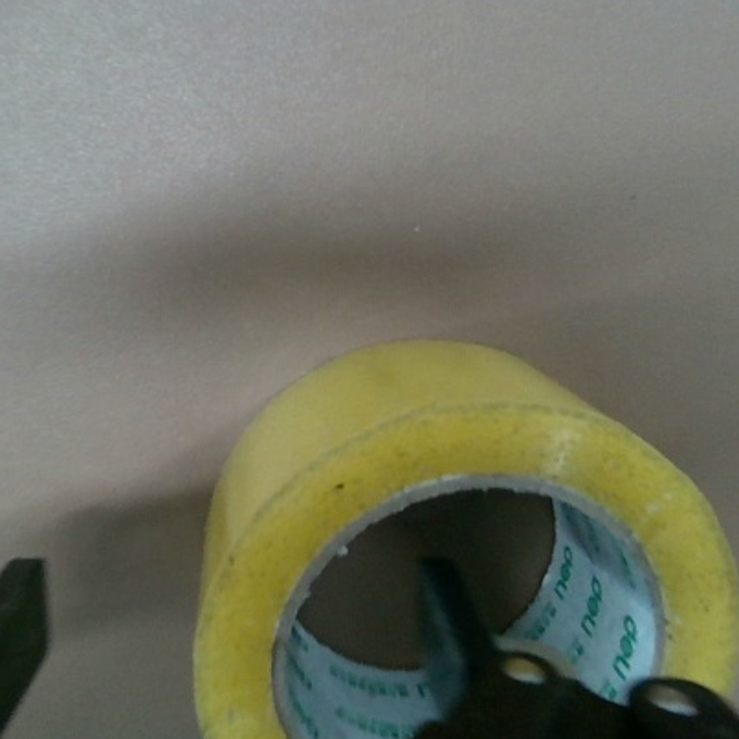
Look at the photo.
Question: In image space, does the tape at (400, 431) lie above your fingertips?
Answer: yes

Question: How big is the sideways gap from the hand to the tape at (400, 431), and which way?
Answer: 3.2 cm to the right

